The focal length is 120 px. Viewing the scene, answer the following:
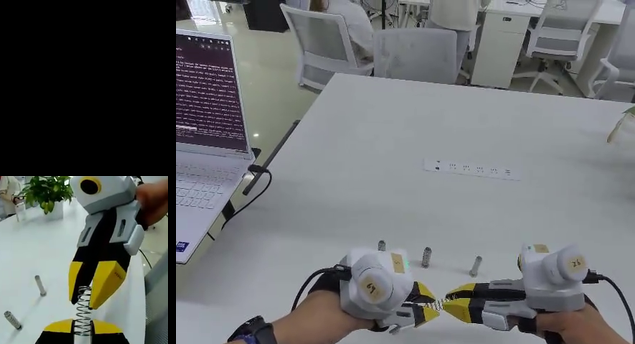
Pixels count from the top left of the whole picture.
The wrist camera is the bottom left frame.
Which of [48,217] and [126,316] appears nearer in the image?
[126,316]

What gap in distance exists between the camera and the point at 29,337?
19.2 cm

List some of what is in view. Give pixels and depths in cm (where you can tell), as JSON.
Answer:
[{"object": "bare pin", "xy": [40, 285], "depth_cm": 26.3}, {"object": "spring", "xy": [83, 313]}]

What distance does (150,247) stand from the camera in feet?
6.46

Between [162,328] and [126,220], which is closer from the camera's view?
[126,220]

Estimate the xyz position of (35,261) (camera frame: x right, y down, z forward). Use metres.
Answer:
(-0.163, 0.005, 0.400)

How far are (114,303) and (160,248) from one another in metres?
2.15

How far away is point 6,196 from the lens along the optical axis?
1.09 m

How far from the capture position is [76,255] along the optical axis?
0.15m

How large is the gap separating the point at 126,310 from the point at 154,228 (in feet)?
10.31

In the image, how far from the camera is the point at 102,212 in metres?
0.17

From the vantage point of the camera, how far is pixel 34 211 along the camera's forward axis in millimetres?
1120

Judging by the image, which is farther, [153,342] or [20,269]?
[20,269]

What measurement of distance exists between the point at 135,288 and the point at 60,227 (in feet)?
1.68

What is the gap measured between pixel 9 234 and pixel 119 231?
739mm

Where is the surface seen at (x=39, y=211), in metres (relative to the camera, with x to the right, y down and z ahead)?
(-0.442, -0.485, 1.110)

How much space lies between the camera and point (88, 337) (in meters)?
0.20

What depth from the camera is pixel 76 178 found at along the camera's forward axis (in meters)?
0.13
